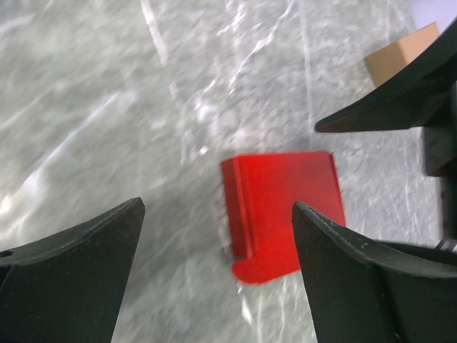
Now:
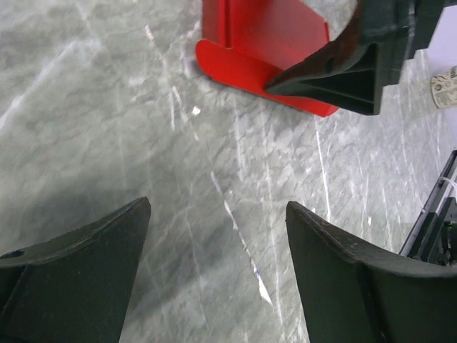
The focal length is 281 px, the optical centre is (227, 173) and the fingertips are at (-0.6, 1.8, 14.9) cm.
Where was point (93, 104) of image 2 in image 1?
[122, 141]
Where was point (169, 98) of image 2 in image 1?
[182, 140]
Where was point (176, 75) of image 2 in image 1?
[190, 121]
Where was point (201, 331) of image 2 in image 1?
[184, 336]
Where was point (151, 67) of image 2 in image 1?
[171, 114]
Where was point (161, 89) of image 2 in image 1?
[176, 132]
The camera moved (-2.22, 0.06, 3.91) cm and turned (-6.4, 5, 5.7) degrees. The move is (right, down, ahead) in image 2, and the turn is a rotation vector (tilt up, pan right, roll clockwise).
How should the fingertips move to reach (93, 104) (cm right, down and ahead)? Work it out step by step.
Match in image 1: (122, 141)
Lens distortion: small
With the camera's turn undone = (122, 141) rotated by (6.4, -5, -5.7) degrees = (86, 119)
Parallax in y = 119 - 104 = 15 px
Pixels from centre = 119 - 173 = -54 px
Depth = (focal length * move down - pixels from centre * move ahead) / parallax = (281 * 0.06 - (-54) * 3.91) / 15 = (16.86 - (-211.14)) / 15 = 228 / 15 = 15.2 cm
Right of the camera: about -7.4 cm
Down from the camera: about -3.8 cm
Offset = (right, down, depth) - fingertips = (-7.4, -3.8, 15.2) - (-0.6, 1.8, 14.9) = (-6.8, -5.6, 0.3) cm
If I closed now, would that point be between the fingertips? no
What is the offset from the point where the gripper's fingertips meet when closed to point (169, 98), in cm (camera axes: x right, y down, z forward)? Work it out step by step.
Match in image 1: (182, 140)
Lens distortion: small
With the camera's turn undone = (182, 140) rotated by (6.4, -5, -5.7) degrees = (151, 113)
Parallax in x = 151 - 169 = -18 px
Pixels from centre = 151 - 227 = -76 px
Depth = (focal length * move right - pixels from centre * move ahead) / parallax = (281 * (-2.22) - (-76) * 3.91) / (-18) = (-623.82 - (-297.16)) / (-18) = -326.66 / (-18) = 18.1 cm
Right of the camera = (x - centre x) * depth / focal length = (169 - 227) * 18.1 / 281 = -3.7 cm
Down from the camera = (y - centre y) * depth / focal length = (98 - 173) * 18.1 / 281 = -4.8 cm
Offset = (right, down, depth) - fingertips = (-3.7, -4.8, 18.1) - (-0.6, 1.8, 14.9) = (-3.1, -6.6, 3.2) cm
If I closed now, would that point be between the fingertips? no
